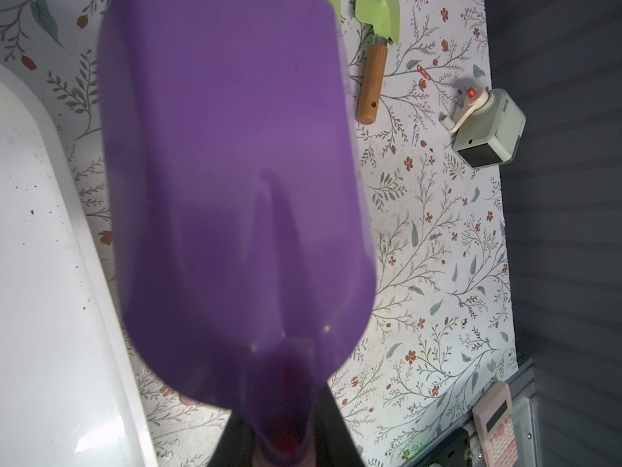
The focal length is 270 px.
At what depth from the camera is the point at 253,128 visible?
0.062m

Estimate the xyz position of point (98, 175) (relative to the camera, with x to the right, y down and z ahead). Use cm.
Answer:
(-17.1, -4.3, 19.7)

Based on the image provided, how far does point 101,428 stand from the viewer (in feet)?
0.653

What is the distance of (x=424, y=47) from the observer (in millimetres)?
382

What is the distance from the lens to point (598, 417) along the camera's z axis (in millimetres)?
491

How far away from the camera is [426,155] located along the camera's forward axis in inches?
15.39

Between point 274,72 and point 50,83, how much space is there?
22.9 cm

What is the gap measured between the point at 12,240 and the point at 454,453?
584mm

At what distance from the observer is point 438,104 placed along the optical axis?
399 millimetres

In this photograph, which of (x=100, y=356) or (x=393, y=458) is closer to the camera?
(x=100, y=356)

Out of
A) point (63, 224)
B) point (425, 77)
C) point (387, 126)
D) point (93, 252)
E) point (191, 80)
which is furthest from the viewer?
point (425, 77)

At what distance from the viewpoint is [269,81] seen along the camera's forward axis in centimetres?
6.5

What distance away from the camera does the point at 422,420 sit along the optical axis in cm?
40.4

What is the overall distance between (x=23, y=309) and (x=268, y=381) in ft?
0.749

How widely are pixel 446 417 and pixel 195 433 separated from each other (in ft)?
1.241

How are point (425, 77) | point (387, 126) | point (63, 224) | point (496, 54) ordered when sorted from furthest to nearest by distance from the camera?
1. point (496, 54)
2. point (425, 77)
3. point (387, 126)
4. point (63, 224)

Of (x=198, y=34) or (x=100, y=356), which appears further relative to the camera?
(x=100, y=356)

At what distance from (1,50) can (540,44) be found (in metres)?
0.636

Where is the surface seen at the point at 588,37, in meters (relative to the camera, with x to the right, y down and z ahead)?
(0.367, -0.245, 0.399)

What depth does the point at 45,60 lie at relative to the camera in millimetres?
179

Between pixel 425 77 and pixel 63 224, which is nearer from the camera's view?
pixel 63 224

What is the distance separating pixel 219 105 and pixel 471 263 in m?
0.480

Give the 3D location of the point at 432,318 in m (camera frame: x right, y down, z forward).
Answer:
(0.173, 0.115, 0.408)
